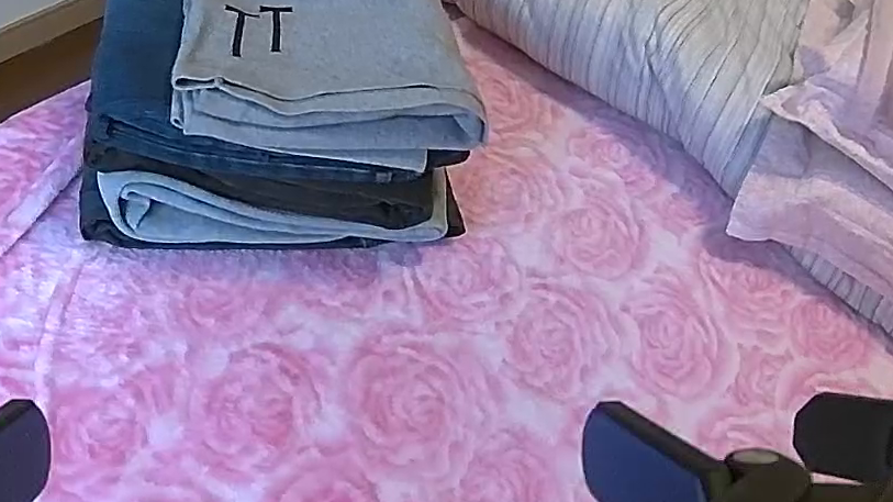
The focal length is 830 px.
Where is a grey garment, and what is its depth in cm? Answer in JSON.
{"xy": [317, 45], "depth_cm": 61.7}
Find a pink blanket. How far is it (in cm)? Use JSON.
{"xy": [317, 442], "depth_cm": 56.6}
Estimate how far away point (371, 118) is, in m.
0.57
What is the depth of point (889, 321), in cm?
68.4
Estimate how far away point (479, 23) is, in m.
0.92
